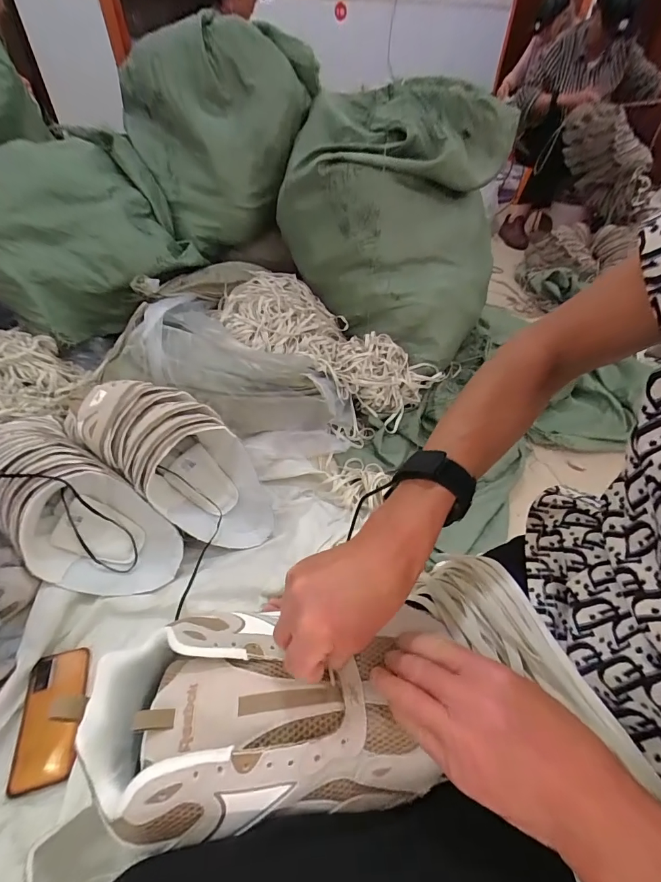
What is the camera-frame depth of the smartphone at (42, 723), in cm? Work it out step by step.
Opposite edges: (66, 651), (36, 790)
True span across the line of sight ≈ 20.2 cm
Span in the image = √((66 − 36)² + (790 − 651)²) = 142 px
Focal length ≈ 400 px
Depth = focal length × true span / span in the image = 400 × 20.2 / 142 = 56.9 cm
